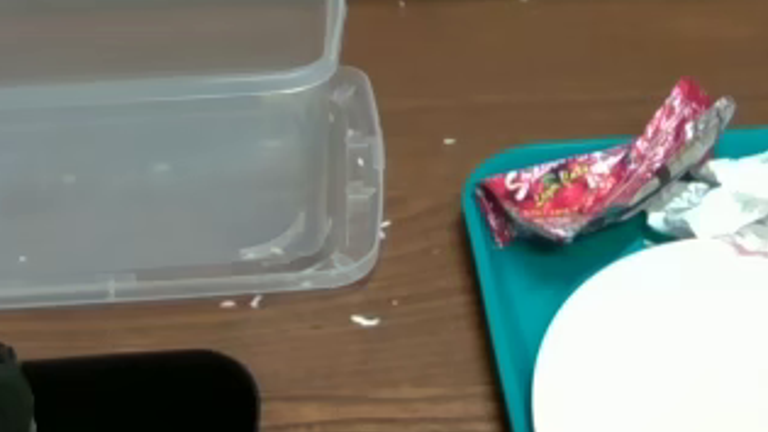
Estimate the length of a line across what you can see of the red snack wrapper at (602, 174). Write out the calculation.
Real size ≈ 13.3 cm
Edge pixels: (493, 230), (732, 108)
Size in the image = √((732 - 493)² + (230 - 108)²) = 268 px
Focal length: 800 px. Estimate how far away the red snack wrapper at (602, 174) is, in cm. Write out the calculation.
Depth = focal length × real size / size in the image = 800 × 13.3 / 268 = 39.7 cm
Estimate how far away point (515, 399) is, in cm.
28.3
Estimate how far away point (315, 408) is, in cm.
29.2
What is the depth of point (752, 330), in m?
0.307
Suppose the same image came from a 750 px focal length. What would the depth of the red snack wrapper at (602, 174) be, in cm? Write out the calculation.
Depth = focal length × real size / size in the image = 750 × 13.3 / 268 = 37.2 cm
